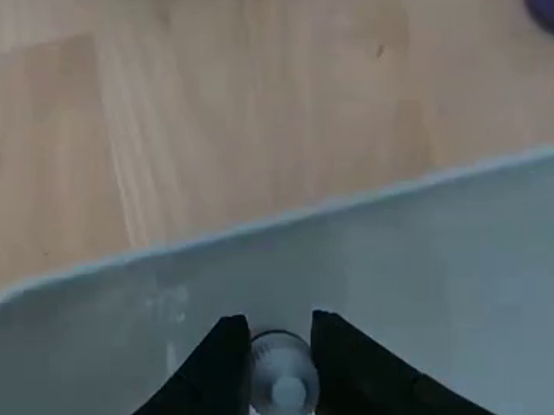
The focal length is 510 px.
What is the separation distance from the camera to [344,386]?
0.078 m

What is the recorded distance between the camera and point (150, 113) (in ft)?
0.477

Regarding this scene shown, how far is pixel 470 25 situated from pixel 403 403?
12.0 cm

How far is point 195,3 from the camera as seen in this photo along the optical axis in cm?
14.8

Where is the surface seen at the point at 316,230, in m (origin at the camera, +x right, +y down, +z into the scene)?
(0.010, 0.006, 0.137)

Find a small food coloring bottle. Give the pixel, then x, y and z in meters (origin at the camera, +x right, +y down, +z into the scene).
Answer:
[278,387], at (0.000, 0.031, 0.085)

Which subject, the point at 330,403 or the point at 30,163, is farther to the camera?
the point at 30,163

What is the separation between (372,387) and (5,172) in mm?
123

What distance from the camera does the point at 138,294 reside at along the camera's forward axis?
134mm

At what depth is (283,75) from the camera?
14.8 centimetres

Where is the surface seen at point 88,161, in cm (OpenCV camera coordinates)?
(-5.5, -1.4, 14.4)

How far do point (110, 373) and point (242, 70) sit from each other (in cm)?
9.4

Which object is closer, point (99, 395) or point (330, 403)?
point (330, 403)

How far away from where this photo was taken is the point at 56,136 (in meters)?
0.144

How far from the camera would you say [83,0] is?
0.479ft

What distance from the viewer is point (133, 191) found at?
5.68 inches

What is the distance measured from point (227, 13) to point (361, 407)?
0.117m
